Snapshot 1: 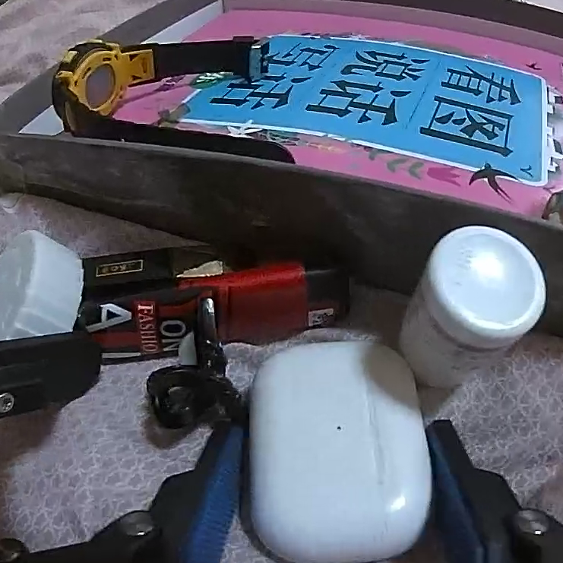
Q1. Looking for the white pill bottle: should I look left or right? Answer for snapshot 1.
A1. Right.

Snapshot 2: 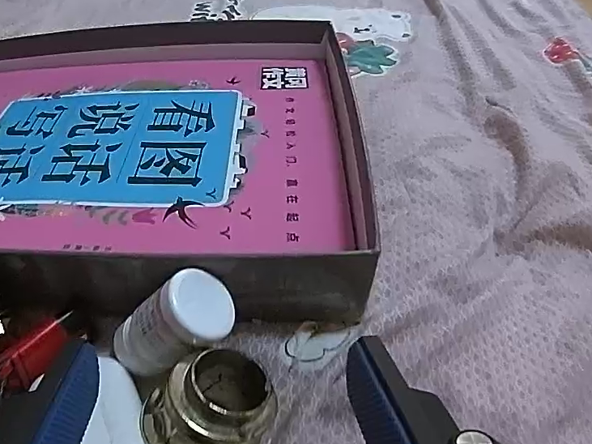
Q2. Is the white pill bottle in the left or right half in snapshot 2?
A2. Left.

